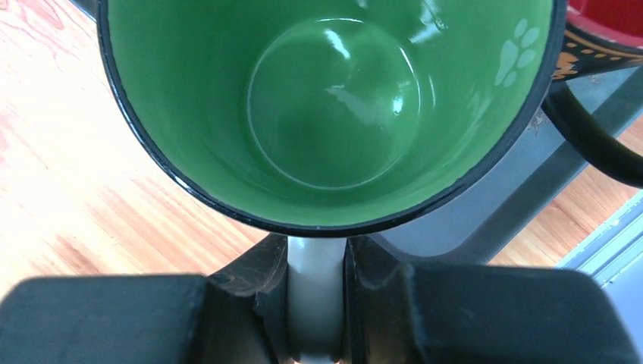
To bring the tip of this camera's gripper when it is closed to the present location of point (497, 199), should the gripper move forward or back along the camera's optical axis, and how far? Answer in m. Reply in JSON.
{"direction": "forward", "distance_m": 0.055}

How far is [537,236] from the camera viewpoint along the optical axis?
211 millimetres

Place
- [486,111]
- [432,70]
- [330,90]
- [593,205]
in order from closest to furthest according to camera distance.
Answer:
[486,111] < [432,70] < [330,90] < [593,205]

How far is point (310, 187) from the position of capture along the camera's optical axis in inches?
5.88

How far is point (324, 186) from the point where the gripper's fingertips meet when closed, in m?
0.018

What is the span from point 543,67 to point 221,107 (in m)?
0.107

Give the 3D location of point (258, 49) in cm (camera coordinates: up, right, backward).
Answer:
(5.9, -2.7, -14.6)

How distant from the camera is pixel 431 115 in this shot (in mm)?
135

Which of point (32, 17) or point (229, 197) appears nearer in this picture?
point (229, 197)

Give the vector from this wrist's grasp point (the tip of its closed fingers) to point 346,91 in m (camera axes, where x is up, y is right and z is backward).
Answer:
(0.060, 0.019, -0.004)

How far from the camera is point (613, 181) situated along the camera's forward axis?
0.667 feet

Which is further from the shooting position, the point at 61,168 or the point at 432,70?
the point at 61,168

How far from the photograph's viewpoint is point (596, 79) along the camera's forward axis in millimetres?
190

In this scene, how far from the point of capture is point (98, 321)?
0.104 feet

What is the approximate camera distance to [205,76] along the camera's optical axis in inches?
4.77

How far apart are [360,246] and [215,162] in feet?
0.177

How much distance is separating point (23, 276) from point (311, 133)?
242 mm

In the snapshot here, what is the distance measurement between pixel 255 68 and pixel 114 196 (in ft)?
0.481

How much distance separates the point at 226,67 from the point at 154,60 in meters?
0.040

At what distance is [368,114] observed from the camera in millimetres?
153

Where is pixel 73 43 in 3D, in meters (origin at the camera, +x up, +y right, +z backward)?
(0.088, -0.159, -0.208)

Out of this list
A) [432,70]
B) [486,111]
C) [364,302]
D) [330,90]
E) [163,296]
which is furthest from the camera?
[330,90]

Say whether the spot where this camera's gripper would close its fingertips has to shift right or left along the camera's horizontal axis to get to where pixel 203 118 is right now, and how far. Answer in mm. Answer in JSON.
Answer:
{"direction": "left", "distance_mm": 35}

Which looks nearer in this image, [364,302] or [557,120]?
[364,302]

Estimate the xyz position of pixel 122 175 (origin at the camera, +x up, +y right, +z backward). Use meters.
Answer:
(0.003, -0.133, -0.220)

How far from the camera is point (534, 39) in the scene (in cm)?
7.7

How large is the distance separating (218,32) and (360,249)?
0.313 feet
